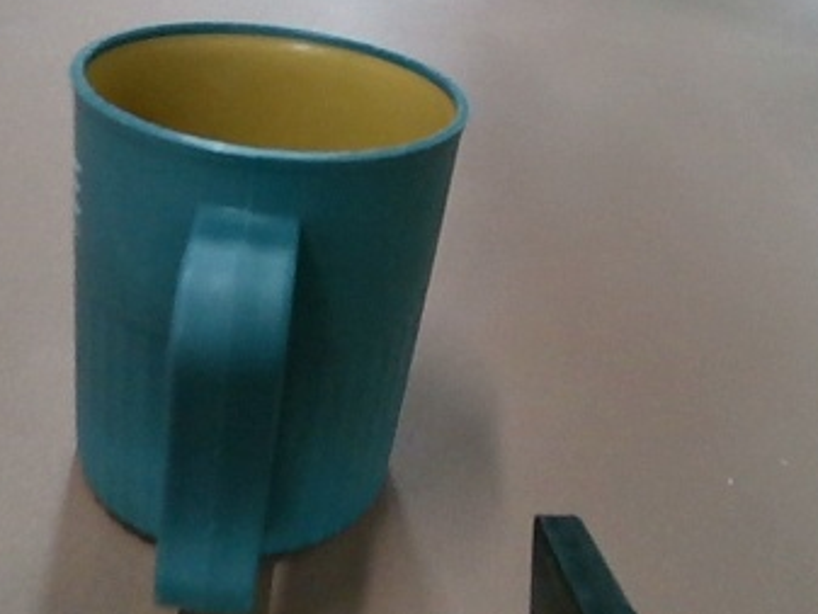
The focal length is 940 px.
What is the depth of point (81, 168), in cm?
18.0
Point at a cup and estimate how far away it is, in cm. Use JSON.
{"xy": [265, 166], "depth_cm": 15.8}
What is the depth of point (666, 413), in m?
0.27
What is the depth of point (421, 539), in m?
0.21
